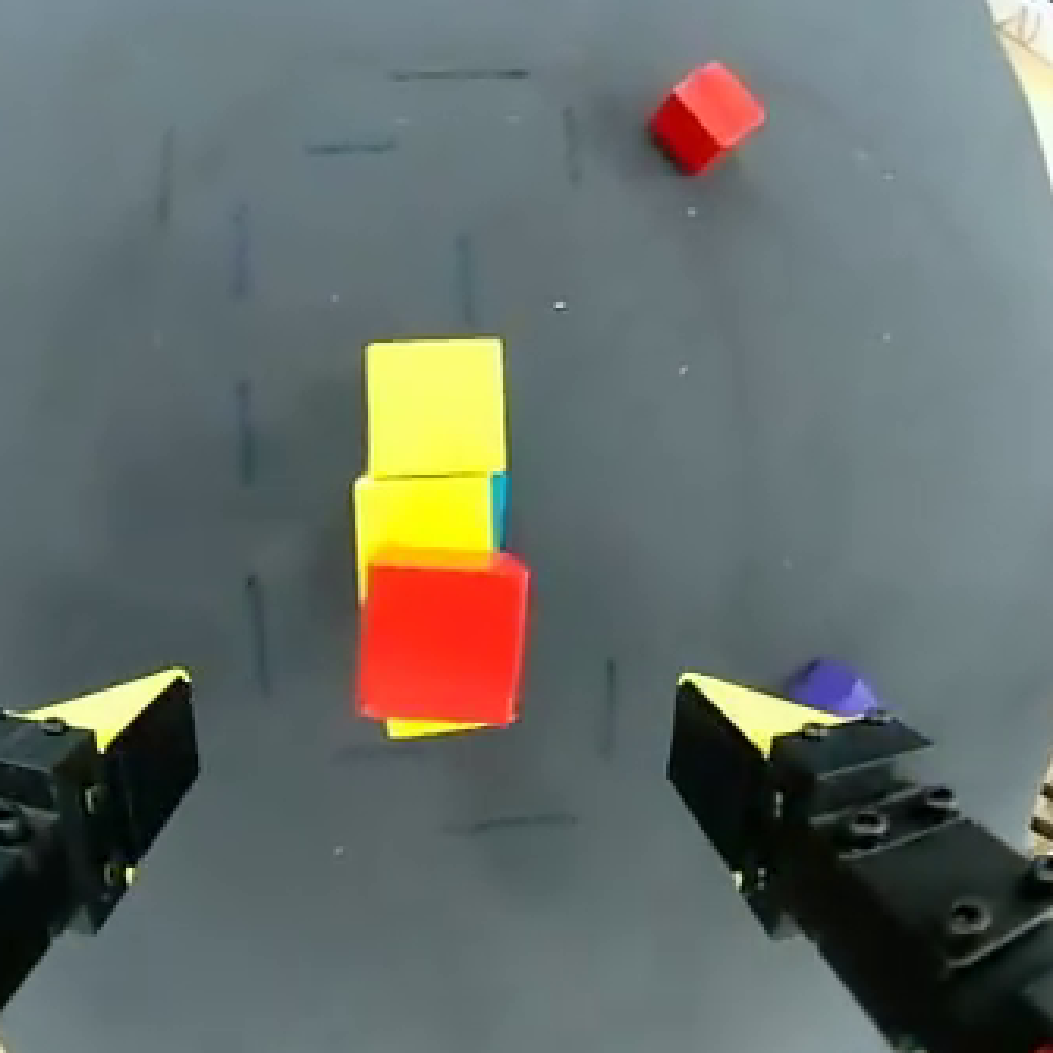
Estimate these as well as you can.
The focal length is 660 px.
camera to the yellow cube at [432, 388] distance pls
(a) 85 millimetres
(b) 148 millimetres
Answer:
(b) 148 millimetres
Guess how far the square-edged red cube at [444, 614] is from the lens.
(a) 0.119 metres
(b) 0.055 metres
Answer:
(a) 0.119 metres
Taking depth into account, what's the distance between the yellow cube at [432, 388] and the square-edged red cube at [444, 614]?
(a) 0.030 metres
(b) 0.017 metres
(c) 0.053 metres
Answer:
(c) 0.053 metres
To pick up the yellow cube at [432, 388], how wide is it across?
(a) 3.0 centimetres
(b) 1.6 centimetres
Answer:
(a) 3.0 centimetres
